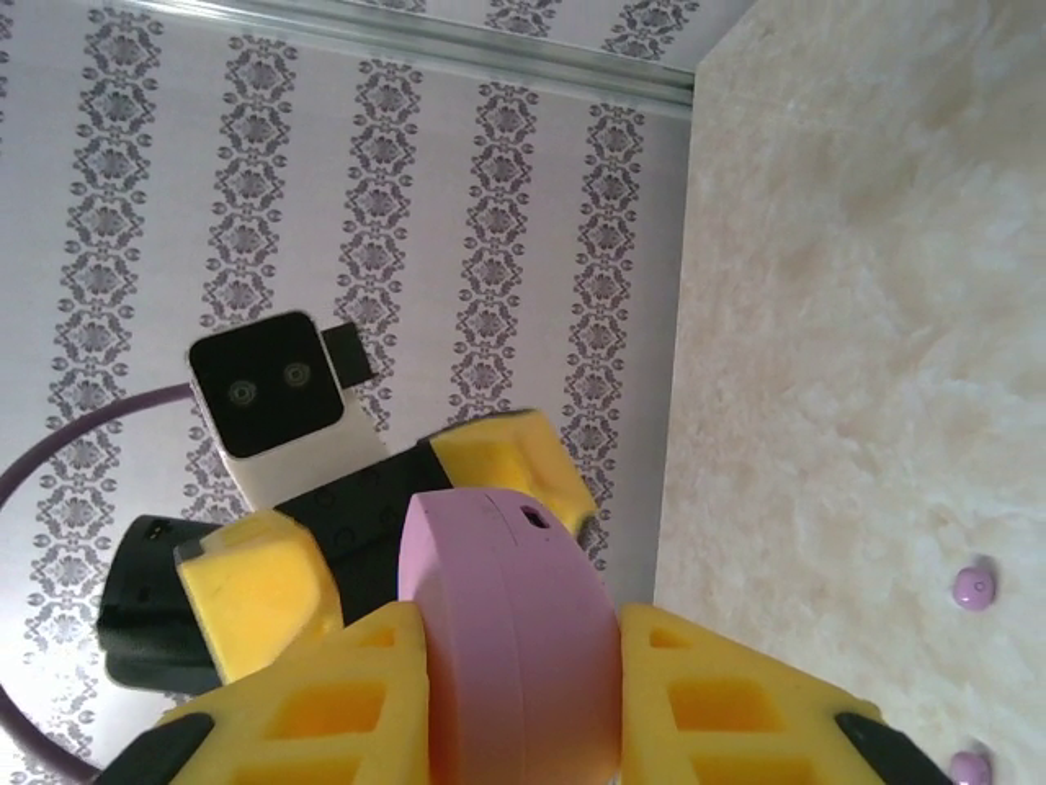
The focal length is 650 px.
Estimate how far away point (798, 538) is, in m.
0.47
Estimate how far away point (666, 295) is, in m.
0.79
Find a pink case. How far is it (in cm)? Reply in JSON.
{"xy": [517, 609], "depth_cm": 8.2}
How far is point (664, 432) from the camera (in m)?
0.78
